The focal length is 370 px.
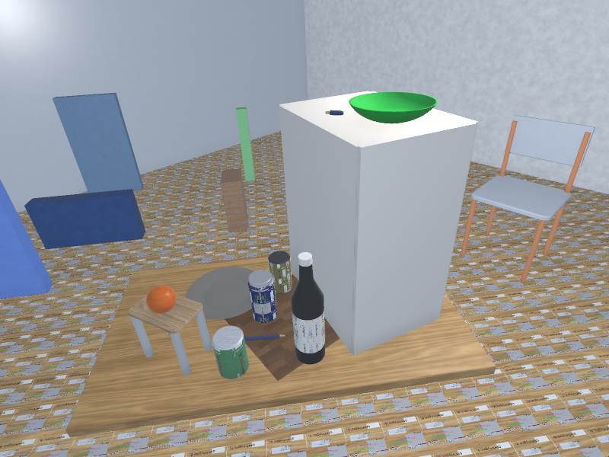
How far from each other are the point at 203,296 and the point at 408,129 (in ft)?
2.54

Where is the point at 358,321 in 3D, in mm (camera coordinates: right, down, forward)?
(129, 221, 882)

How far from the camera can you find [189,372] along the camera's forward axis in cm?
91.1

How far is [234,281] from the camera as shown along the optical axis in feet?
3.95

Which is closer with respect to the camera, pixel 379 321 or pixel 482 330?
pixel 379 321

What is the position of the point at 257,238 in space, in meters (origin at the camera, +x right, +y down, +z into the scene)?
(-0.352, 0.072, 2.796)

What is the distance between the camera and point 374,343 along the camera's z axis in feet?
3.12

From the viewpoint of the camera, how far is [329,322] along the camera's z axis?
1.03m

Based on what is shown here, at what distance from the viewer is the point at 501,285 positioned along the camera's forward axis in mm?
2222

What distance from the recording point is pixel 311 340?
34.44 inches

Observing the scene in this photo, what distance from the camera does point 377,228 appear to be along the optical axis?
76.5cm

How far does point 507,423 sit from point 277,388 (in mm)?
1172

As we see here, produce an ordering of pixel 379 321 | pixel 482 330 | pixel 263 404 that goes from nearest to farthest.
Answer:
pixel 263 404 < pixel 379 321 < pixel 482 330

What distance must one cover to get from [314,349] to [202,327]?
285 mm

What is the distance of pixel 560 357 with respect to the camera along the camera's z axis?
5.794ft

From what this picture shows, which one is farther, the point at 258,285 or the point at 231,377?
the point at 258,285

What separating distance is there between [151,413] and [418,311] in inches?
26.83

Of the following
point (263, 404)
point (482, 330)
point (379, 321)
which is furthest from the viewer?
point (482, 330)

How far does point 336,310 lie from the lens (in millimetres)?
954

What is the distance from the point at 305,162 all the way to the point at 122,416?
70.6cm

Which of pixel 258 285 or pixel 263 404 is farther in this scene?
pixel 258 285

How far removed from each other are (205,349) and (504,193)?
6.570 ft

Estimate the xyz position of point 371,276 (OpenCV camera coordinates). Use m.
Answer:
(0.148, 0.106, 0.825)
